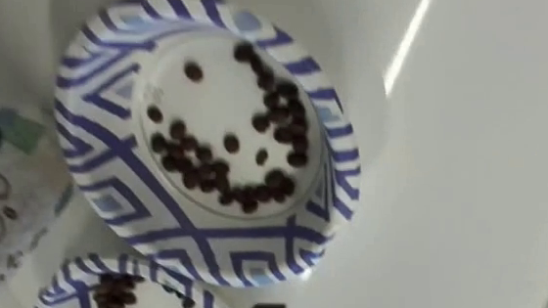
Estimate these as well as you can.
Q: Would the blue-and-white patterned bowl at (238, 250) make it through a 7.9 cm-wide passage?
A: No.
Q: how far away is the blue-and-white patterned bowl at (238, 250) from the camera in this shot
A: Approximately 38.1 cm.
